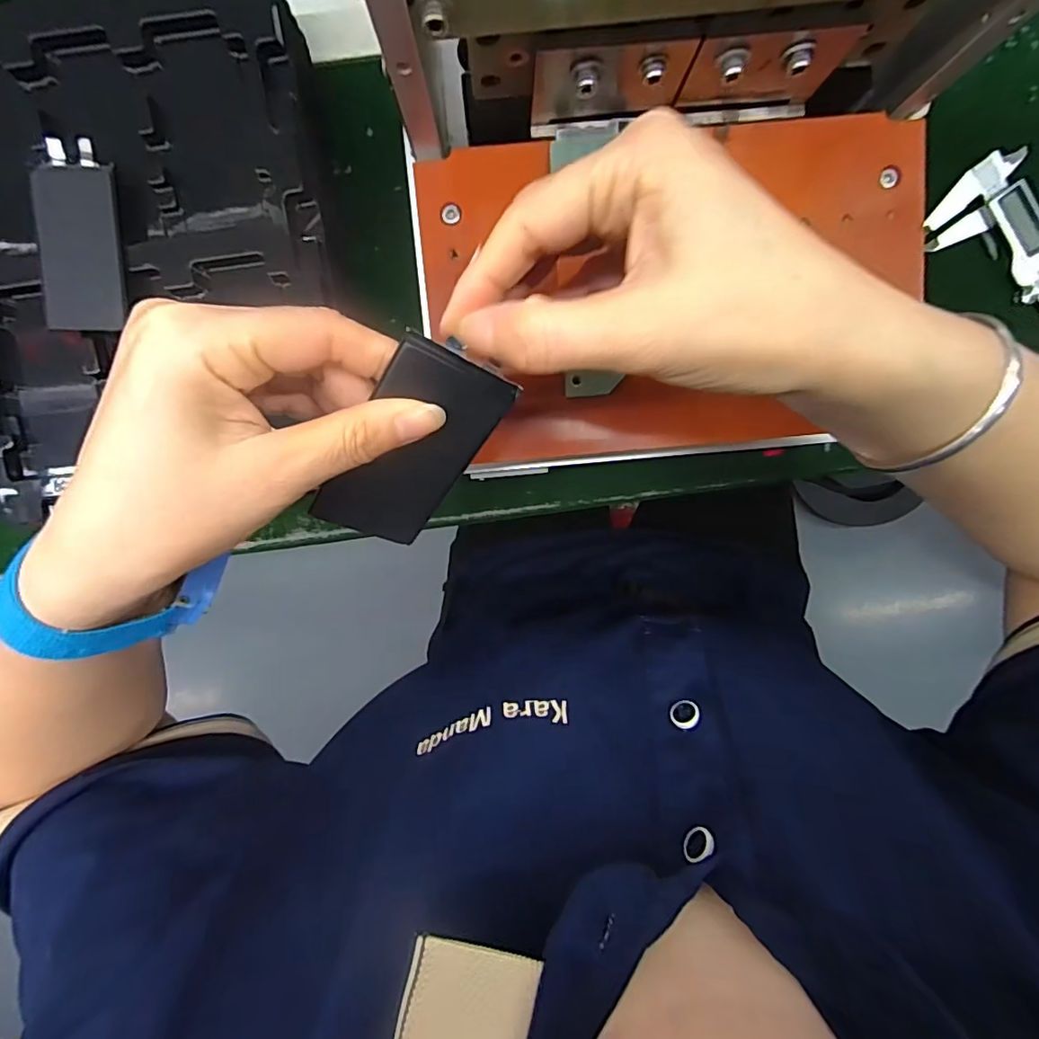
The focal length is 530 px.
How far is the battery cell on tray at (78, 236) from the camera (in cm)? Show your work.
Edge pixels: (59, 139), (81, 332)
Real span ≈ 10.7 cm
Span in the image = √((81 − 59)² + (332 − 139)²) = 194 px
Depth = focal length × real span / span in the image = 530 × 10.7 / 194 = 29.2 cm
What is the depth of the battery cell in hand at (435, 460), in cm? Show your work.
Edge pixels: (464, 356), (364, 535)
Real span ≈ 7.7 cm
Span in the image = √((464 − 364)² + (535 − 356)²) = 205 px
Depth = focal length × real span / span in the image = 530 × 7.7 / 205 = 19.9 cm
